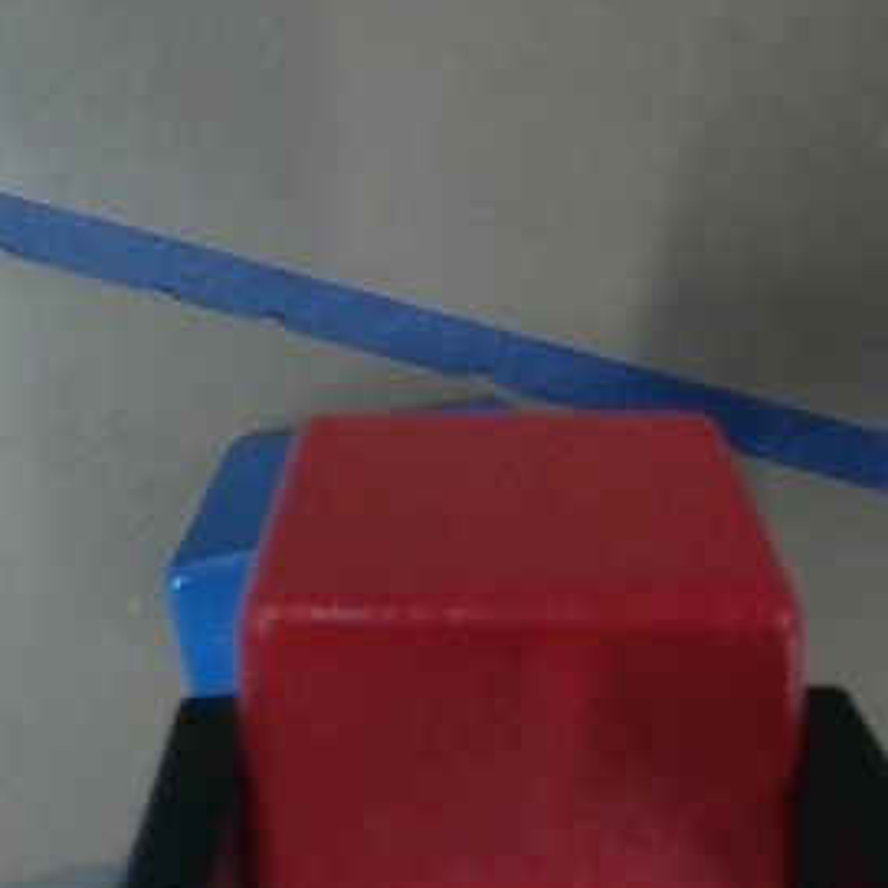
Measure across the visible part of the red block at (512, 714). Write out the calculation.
True size ~ 4.9 cm
Edge pixels: (240, 714), (801, 714)
Size in pixels = 801 - 240 = 561 px
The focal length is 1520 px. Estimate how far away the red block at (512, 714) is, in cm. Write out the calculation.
Distance from the camera = focal length * true size / size in pixels = 1520 * 4.9 / 561 = 13.3 cm
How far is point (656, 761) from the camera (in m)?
0.132
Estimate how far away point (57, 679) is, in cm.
26.7
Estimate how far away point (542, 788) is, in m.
0.133
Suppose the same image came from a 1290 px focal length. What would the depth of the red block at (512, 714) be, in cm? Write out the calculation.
Distance from the camera = focal length * true size / size in pixels = 1290 * 4.9 / 561 = 11.3 cm
